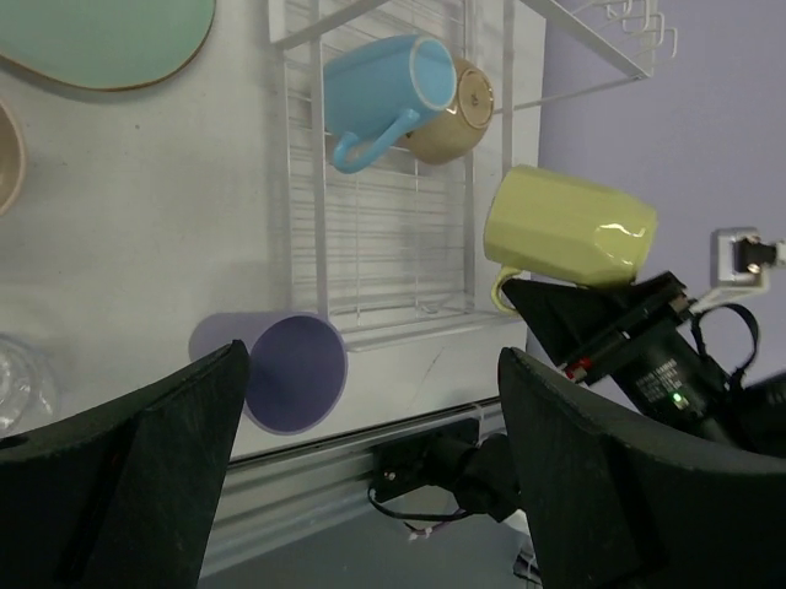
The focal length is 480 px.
Should a stitched panorama frame go on the left or right edge to reveal more space on the side of the gripper opposite the lavender cup located at (x=292, y=374)?
right
If you swept your eyes up from the bottom edge of the picture, which of the blue cup located at (x=375, y=80) or the lavender cup located at (x=292, y=374) would you come to first?
the lavender cup
